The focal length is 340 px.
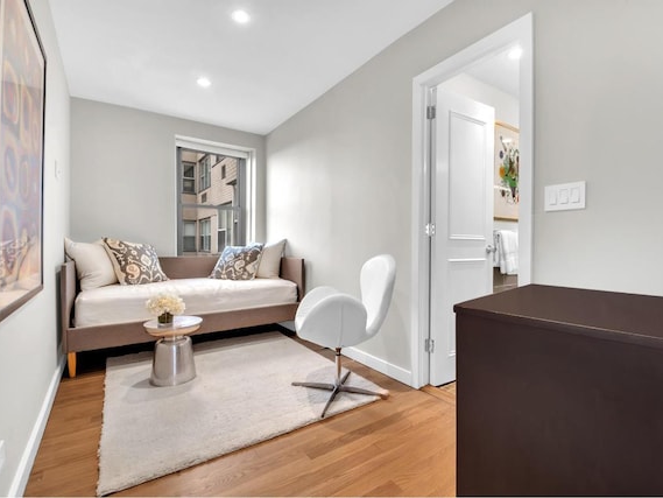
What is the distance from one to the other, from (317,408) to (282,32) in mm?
2452

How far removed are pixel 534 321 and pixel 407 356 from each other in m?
1.79

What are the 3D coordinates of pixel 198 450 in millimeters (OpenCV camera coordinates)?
(-616, 940, 1592)

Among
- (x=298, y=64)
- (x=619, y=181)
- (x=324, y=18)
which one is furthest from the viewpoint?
(x=298, y=64)

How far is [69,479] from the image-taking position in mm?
1425

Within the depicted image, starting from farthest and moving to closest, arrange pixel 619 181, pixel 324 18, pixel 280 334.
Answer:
pixel 280 334
pixel 324 18
pixel 619 181

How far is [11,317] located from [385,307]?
1.73 m

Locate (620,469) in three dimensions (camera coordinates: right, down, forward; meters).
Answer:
(0.50, 0.38, 0.56)

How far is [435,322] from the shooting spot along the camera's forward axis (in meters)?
2.28

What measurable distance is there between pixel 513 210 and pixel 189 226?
12.0ft

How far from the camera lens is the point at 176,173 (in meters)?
3.99

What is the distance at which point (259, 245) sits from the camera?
3.87 metres

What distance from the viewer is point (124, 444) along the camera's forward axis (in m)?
1.64

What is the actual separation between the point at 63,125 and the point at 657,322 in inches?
149

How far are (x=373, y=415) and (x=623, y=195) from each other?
5.27 feet

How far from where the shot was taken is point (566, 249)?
1.46 meters

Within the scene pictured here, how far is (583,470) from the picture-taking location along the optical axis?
1.96 ft

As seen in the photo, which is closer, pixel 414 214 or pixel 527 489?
pixel 527 489

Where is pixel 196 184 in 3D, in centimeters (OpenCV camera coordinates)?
(-169, -80, 429)

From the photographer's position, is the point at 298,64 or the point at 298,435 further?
the point at 298,64

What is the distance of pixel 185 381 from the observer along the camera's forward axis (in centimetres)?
237

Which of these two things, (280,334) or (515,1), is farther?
(280,334)

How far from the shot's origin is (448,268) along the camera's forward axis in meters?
2.32
